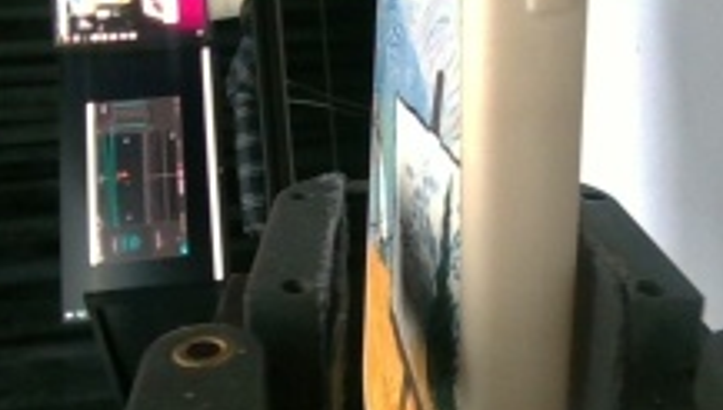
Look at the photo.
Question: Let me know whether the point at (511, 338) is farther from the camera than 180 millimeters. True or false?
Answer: False.

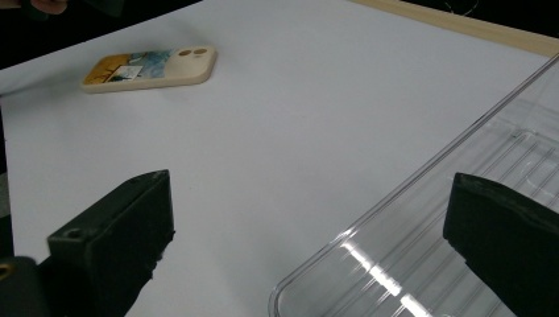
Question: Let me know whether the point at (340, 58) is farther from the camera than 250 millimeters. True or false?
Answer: True.

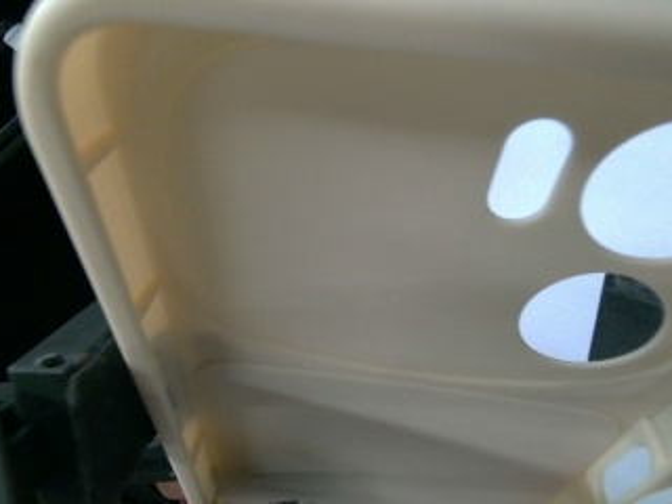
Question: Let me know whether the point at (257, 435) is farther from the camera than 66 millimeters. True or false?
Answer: True.

